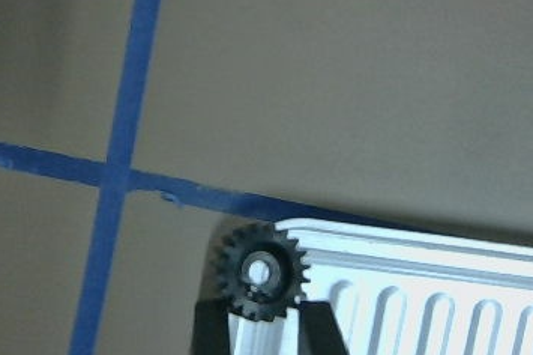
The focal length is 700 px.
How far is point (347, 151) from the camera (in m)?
0.28
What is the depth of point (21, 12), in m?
0.27
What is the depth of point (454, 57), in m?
0.28
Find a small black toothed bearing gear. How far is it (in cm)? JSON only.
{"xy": [260, 267], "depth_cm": 17.0}
